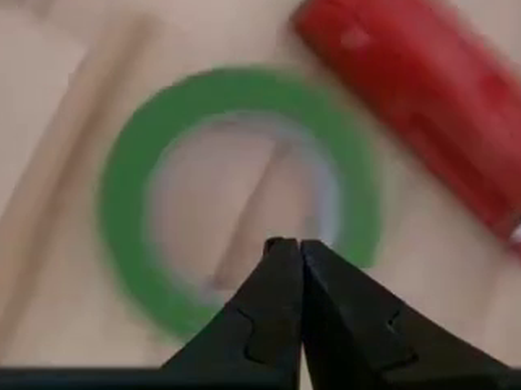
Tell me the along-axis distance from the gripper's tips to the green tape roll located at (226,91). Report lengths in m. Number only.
0.116
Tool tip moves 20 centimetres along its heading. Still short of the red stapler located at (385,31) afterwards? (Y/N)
N
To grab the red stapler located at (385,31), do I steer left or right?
right
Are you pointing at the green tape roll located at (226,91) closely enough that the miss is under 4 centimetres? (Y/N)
Y
